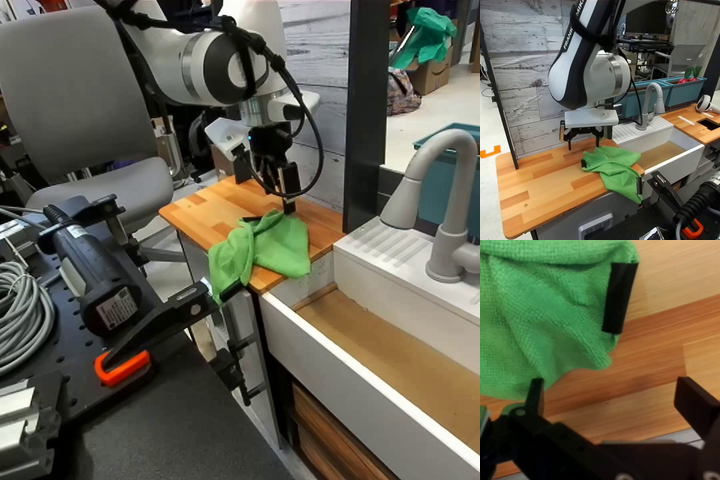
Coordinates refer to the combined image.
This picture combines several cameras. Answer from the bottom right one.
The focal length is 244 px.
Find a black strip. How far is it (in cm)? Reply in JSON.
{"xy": [619, 298], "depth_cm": 15.1}
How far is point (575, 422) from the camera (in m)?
0.22
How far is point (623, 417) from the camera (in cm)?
21.6
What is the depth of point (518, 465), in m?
0.11
